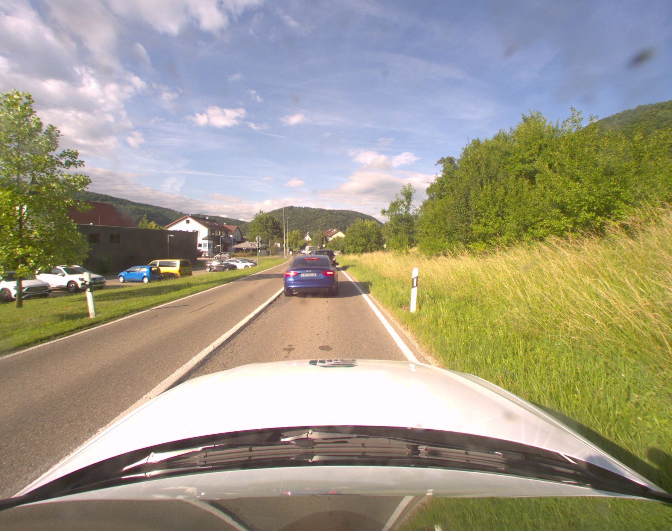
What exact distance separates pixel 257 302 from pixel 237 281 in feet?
21.7

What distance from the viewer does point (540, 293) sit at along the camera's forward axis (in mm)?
5364

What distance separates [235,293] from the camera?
10.4 m

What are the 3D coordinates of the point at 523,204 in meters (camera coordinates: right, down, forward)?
(7.03, -2.27, 10.97)

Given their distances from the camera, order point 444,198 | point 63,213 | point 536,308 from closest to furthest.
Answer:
point 536,308, point 63,213, point 444,198

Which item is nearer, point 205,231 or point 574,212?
point 574,212

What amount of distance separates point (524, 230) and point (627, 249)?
455 cm

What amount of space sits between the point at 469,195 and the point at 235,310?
12.0m

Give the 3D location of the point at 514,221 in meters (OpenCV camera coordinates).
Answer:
(6.44, -1.57, 10.59)

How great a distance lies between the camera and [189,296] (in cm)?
1001

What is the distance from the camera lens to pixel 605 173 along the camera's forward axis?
7.69 meters

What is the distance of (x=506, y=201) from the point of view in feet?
38.2

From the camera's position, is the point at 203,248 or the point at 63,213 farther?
the point at 203,248

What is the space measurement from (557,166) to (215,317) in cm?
1042

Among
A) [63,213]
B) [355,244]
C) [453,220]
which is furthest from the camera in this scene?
[355,244]

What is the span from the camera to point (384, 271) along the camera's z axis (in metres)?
16.1

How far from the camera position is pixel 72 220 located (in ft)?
37.5

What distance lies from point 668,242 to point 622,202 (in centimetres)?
216

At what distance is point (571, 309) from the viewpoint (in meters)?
4.34

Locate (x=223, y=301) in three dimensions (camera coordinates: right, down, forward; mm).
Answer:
(-3375, 1058, 8681)

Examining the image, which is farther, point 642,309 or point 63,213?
point 63,213

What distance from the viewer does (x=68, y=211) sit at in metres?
11.2

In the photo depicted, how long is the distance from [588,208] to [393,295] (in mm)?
5798
